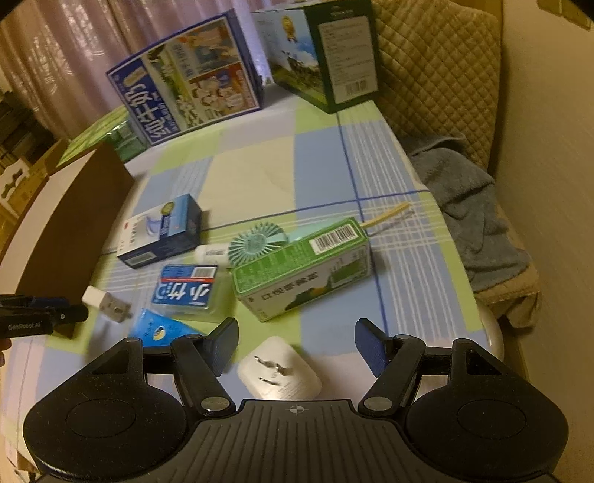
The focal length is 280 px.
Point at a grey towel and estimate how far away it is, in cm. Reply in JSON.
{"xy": [463, 190], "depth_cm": 54.6}
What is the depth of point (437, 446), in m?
0.041
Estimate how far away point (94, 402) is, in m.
0.047
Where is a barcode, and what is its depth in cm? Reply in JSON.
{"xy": [345, 233], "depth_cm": 23.0}
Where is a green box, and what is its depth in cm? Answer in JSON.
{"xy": [329, 259], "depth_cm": 22.4}
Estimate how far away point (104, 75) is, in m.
1.063
